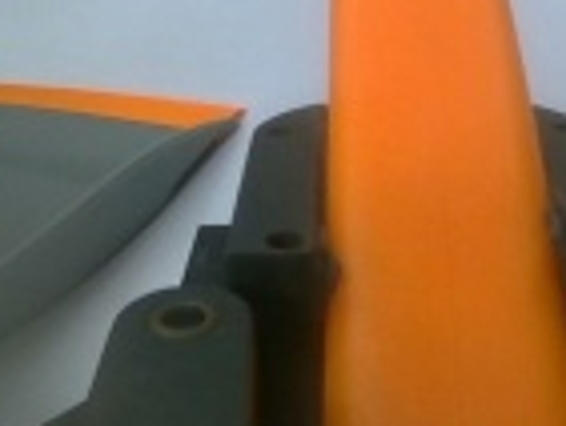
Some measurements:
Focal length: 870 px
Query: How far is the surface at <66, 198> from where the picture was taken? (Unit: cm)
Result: 29.7 cm
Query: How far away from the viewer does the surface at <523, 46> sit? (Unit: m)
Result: 0.236 m
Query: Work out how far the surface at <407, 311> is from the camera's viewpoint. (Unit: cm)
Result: 7.7 cm
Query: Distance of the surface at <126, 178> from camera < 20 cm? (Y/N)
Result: N
